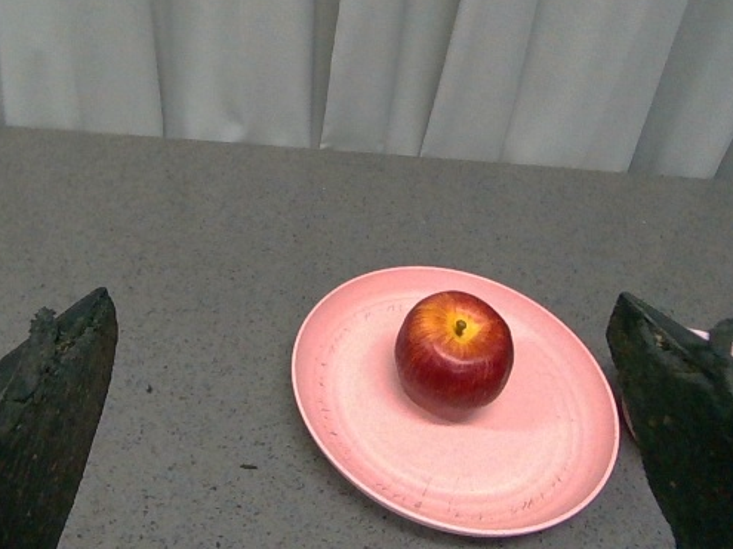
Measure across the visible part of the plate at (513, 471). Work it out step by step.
Actual span ≈ 22.2 cm
Opposite edges: (302, 325), (607, 477)
Span in the image = √((607 − 302)² + (477 − 325)²) = 341 px
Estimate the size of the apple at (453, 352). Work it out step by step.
Actual span ≈ 8.2 cm
Opposite edges: (426, 408), (480, 300)
Span in the image = √((480 − 426)² + (408 − 300)²) = 121 px
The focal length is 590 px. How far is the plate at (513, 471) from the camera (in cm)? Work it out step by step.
Distance = focal length × actual span / span in the image = 590 × 22.2 / 341 = 38.4 cm
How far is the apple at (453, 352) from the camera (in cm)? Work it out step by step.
Distance = focal length × actual span / span in the image = 590 × 8.2 / 121 = 40.0 cm
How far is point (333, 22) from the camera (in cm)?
67.8
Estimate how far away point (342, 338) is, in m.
0.461
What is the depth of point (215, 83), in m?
0.725
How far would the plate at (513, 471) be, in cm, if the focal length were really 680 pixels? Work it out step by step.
Distance = focal length × actual span / span in the image = 680 × 22.2 / 341 = 44.3 cm
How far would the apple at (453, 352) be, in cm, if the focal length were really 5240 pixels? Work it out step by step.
Distance = focal length × actual span / span in the image = 5240 × 8.2 / 121 = 355.1 cm
